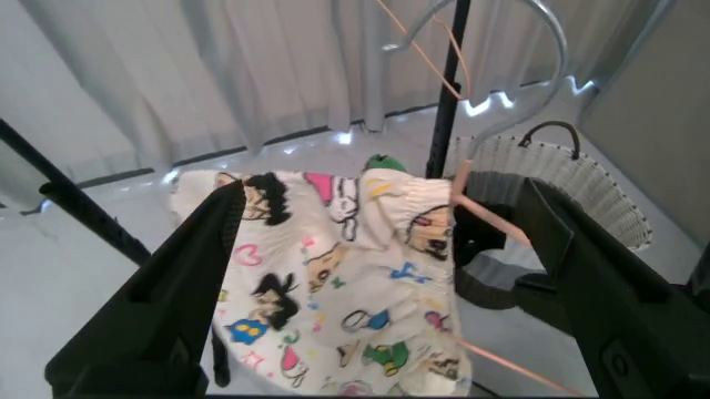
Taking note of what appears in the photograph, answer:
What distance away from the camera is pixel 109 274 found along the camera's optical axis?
128.8 centimetres

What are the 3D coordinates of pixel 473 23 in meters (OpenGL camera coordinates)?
(0.466, 0.696, -1.381)

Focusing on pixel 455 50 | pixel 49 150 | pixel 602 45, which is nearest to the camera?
pixel 455 50

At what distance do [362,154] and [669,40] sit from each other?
115.6cm

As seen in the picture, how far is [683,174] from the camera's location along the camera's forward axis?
1.234 metres

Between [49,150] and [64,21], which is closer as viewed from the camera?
[64,21]

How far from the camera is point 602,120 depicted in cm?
151.2

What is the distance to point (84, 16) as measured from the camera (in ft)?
3.449

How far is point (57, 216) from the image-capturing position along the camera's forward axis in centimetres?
143.7

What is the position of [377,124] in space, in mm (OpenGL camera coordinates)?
(110, 346, -1589)

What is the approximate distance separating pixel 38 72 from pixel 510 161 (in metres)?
1.482

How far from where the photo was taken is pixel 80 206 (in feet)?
2.054

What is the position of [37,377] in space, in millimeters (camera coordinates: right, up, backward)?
(-967, -534, -1094)

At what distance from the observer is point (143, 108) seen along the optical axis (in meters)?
1.345

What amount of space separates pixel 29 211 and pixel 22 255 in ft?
0.669

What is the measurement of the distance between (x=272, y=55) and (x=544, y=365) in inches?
54.04

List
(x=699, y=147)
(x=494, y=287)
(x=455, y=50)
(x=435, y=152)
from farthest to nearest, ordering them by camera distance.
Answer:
(x=699, y=147) > (x=494, y=287) > (x=435, y=152) > (x=455, y=50)

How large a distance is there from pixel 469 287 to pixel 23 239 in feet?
5.449

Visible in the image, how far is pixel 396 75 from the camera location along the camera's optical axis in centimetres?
149.9

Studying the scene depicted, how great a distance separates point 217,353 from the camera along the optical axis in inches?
42.61

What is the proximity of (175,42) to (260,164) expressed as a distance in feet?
1.829

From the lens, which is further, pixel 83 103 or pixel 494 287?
pixel 83 103

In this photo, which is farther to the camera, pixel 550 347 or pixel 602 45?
pixel 602 45
